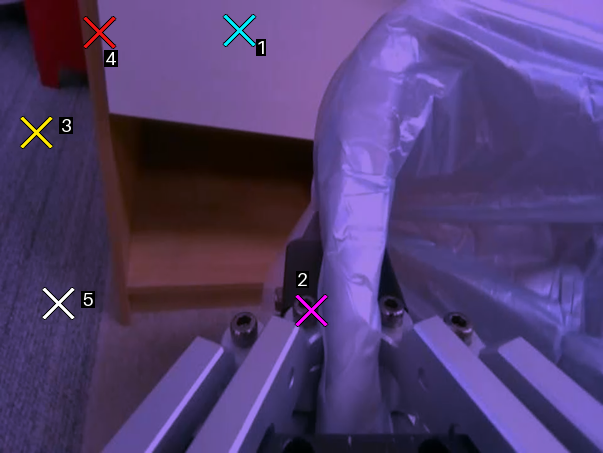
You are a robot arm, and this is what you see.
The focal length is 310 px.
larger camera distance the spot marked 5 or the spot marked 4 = The spot marked 5
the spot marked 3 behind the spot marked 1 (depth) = 35.1 centimeters
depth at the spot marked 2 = 9.8 centimeters
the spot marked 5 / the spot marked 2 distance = 51.1 centimeters
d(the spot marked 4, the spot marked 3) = 52.8 centimeters
